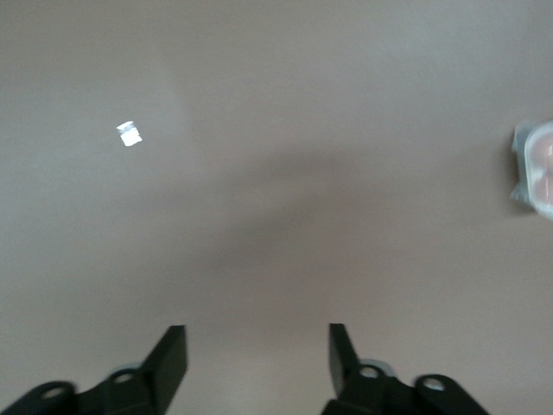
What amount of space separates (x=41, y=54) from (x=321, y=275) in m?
0.501

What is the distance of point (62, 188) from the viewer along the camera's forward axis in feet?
1.715

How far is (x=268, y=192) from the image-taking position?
18.24 inches

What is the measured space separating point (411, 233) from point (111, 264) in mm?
471

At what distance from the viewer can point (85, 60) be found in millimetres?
451

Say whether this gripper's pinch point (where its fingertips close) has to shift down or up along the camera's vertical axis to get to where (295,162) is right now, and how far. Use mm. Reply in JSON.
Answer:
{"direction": "up", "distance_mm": 127}

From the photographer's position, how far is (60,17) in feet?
1.441

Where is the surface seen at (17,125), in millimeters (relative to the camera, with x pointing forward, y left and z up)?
(502, 396, 129)

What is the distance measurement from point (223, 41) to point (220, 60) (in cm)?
2.3

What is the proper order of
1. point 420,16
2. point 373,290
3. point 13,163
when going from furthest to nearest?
point 13,163, point 373,290, point 420,16

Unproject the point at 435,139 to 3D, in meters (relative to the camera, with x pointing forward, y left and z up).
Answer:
(0.403, -0.190, 0.087)

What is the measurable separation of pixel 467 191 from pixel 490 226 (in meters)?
0.057

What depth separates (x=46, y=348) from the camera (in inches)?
25.41

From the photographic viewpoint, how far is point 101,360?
2.061 ft

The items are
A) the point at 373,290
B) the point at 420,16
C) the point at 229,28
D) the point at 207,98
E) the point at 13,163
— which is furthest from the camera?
the point at 13,163

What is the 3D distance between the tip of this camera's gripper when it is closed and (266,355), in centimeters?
42.7

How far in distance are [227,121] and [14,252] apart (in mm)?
463

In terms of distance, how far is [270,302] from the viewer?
1.700ft

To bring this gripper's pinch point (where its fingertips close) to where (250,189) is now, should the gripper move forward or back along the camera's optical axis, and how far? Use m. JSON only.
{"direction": "forward", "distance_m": 0.302}

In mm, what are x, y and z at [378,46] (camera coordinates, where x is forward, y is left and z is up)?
(383, -114, 190)

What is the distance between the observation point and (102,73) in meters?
0.453

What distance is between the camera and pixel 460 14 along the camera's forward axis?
36.0 centimetres

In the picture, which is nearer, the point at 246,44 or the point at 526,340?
the point at 246,44

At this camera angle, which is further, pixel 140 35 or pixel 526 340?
pixel 526 340

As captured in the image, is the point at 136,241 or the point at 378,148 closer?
the point at 378,148

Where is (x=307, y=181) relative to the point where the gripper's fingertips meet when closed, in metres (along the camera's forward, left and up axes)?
(0.284, -0.048, 0.103)

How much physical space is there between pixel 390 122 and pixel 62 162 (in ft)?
1.571
